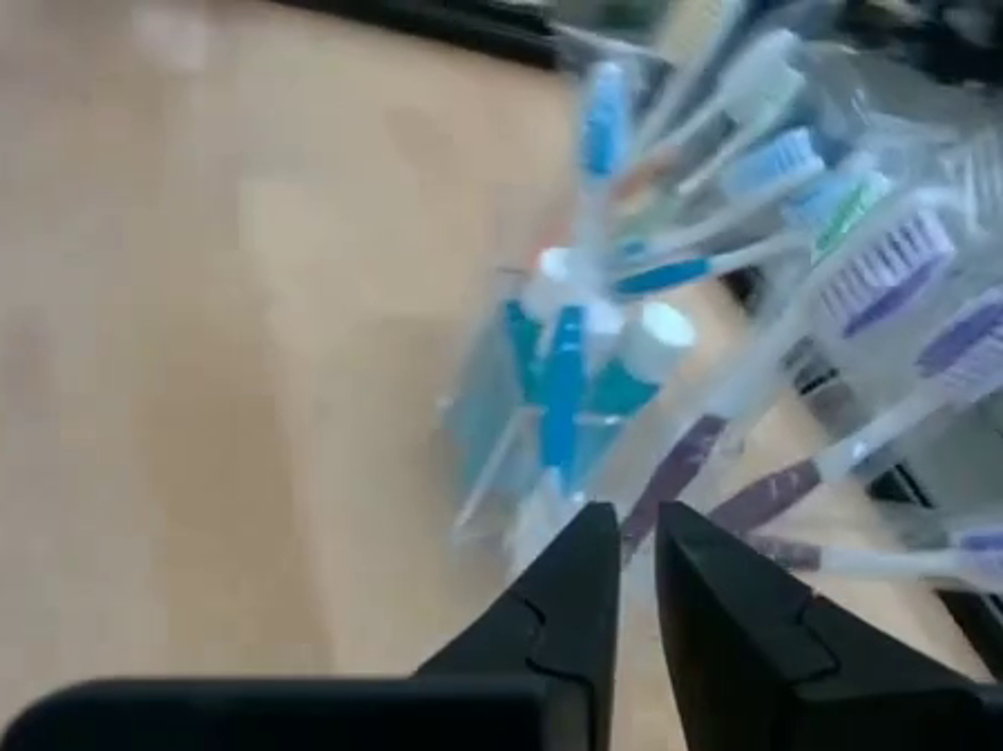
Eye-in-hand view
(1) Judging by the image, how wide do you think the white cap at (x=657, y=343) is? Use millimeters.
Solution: 21 millimeters.
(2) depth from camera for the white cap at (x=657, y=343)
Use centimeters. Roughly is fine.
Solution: 24 centimeters.
